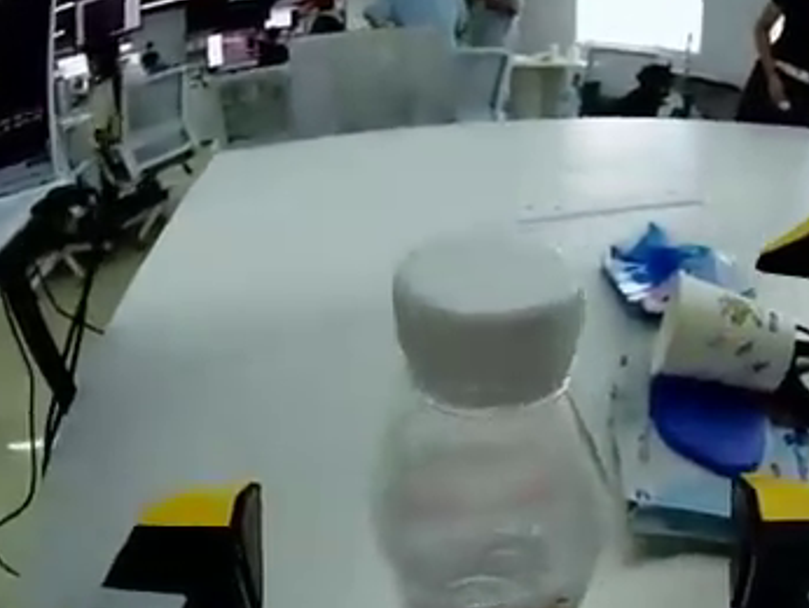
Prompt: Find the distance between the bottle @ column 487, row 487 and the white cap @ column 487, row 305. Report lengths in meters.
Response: Around 0.035 meters

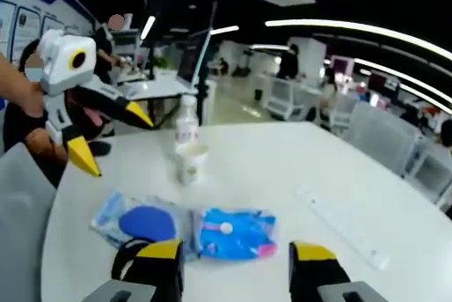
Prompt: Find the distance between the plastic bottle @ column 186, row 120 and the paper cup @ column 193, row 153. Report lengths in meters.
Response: Around 0.101 meters

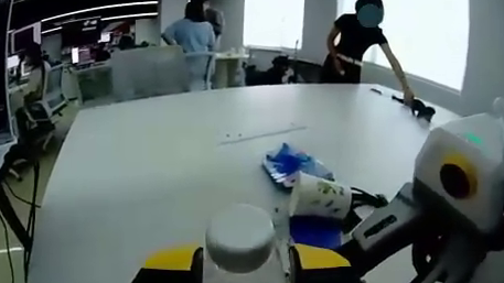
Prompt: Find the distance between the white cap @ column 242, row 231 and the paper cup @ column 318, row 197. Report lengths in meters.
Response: Around 0.231 meters

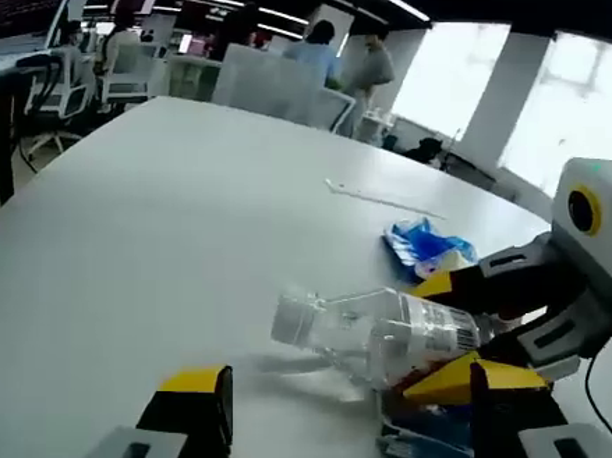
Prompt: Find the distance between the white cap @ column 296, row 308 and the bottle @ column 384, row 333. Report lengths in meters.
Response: Around 0.047 meters

